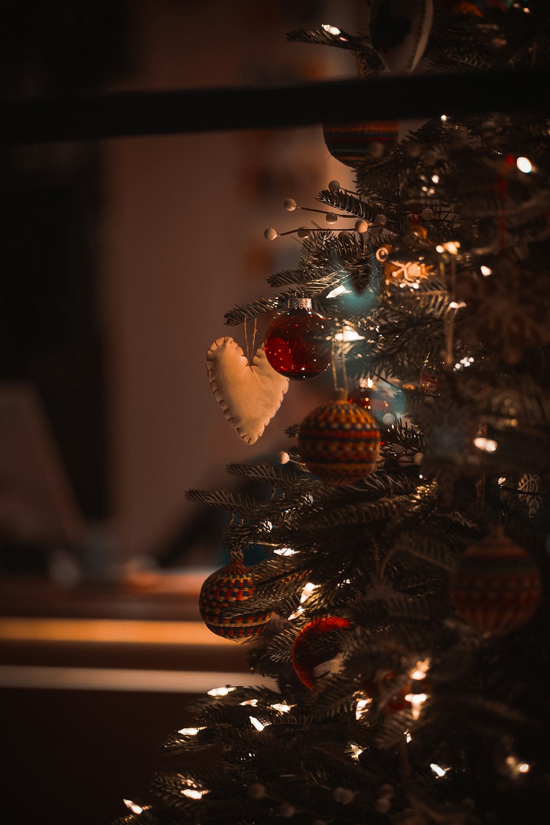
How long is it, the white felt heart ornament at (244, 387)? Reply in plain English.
Roughly 10.3 centimeters.
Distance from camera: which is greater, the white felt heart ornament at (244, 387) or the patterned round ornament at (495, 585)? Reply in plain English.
The white felt heart ornament is the farther one.
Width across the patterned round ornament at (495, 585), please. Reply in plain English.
I'd put it at 8.0 centimeters.
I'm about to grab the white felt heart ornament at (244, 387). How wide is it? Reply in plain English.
6.8 centimeters or so.
